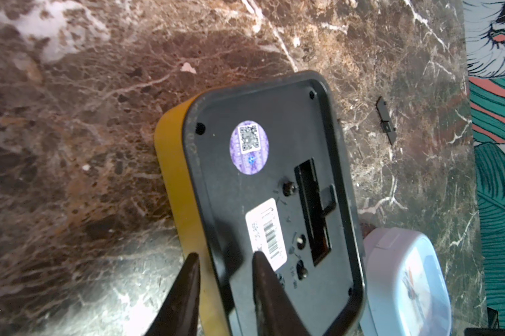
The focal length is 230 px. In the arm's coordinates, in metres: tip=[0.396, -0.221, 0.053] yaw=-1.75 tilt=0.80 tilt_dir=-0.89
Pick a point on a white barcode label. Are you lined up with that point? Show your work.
White barcode label: pixel (262, 216)
Going straight down, the gripper lands at: (224, 263)
Gap right in the picture ≈ 0.020 m
Gap up in the picture ≈ 0.016 m
Picture right, in the arm's axes = (cos(yaw), sin(yaw)) = (cos(-1.75), sin(-1.75)) = (-0.178, -0.984)
Picture up, in the arm's axes = (-sin(yaw), cos(yaw)) = (0.984, -0.178)
Move = gap right * picture right + gap up * picture up = 0.020 * (-0.178, -0.984) + 0.016 * (0.984, -0.178) = (0.012, -0.023) m
New position = tip + move = (0.396, -0.221) + (0.012, -0.023) = (0.408, -0.244) m
Distance to move = sqrt(0.012^2 + (-0.023)^2) = 0.026 m
Lined up (within 0.02 m)? 0.026 >= 0.02, so no
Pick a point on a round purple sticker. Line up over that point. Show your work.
Round purple sticker: pixel (248, 139)
Going straight down, the gripper lands at: (224, 263)
Gap right in the picture ≈ 0.012 m
Gap up in the picture ≈ 0.050 m
Picture right, in the arm's axes = (cos(yaw), sin(yaw)) = (cos(-1.75), sin(-1.75)) = (-0.178, -0.984)
Picture up, in the arm's axes = (-sin(yaw), cos(yaw)) = (0.984, -0.178)
Move = gap right * picture right + gap up * picture up = 0.012 * (-0.178, -0.984) + 0.050 * (0.984, -0.178) = (0.047, -0.021) m
New position = tip + move = (0.396, -0.221) + (0.047, -0.021) = (0.443, -0.242) m
Distance to move = sqrt(0.047^2 + (-0.021)^2) = 0.051 m
Lined up to begin with (within 0.02 m)? 0.051 >= 0.02, so no
